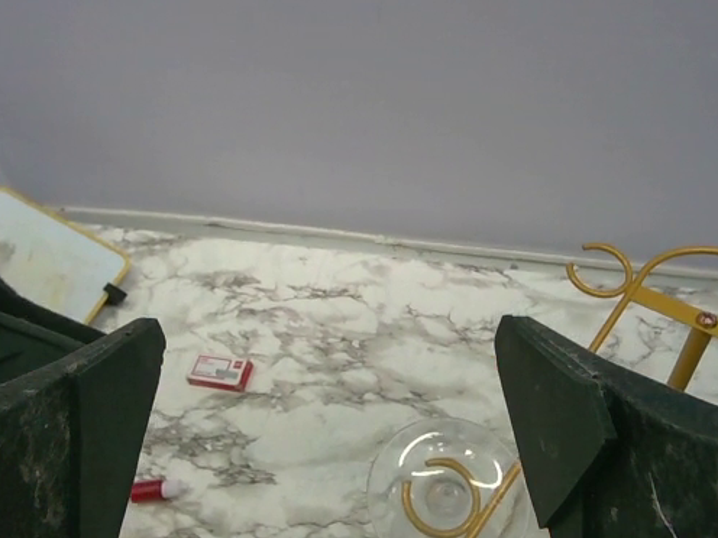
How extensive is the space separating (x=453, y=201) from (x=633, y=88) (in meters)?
0.251

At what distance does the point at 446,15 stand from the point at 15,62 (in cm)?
56.3

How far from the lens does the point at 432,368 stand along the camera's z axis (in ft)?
2.182

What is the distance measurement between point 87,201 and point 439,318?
2.019 feet

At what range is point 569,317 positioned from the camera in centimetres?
68.8

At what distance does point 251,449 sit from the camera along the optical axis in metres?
0.625

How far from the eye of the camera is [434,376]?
656 millimetres

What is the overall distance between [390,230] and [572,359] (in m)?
0.707

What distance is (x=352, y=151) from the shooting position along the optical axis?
71.4 centimetres

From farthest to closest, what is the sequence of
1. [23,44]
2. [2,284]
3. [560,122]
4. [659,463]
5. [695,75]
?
[23,44] > [560,122] > [695,75] > [2,284] > [659,463]

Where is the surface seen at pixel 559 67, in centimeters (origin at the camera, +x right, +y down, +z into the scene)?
(20.0, -20.2, 56.4)

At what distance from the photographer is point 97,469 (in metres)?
0.110

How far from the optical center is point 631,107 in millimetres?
579

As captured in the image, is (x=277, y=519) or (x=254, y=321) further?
(x=254, y=321)

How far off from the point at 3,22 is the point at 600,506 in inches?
32.48

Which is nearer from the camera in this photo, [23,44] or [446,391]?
[446,391]

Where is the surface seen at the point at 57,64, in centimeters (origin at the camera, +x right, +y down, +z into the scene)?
(-38.5, -26.1, 71.2)

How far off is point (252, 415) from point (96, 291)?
288 mm

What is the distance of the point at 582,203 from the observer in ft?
2.266

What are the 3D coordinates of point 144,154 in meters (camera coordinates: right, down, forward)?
(-0.308, -0.165, 0.808)

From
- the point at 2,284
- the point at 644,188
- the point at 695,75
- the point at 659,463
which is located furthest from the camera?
the point at 644,188

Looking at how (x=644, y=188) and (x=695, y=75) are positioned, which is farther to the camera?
(x=644, y=188)

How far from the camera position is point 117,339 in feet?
0.408
